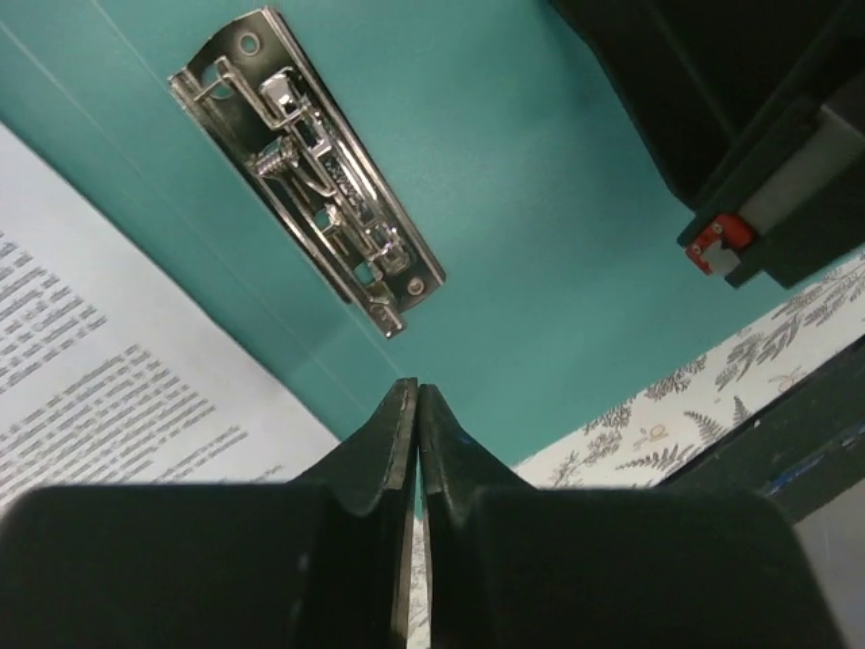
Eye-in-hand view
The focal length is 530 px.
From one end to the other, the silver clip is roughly 10 centimetres.
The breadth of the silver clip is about 3 centimetres.
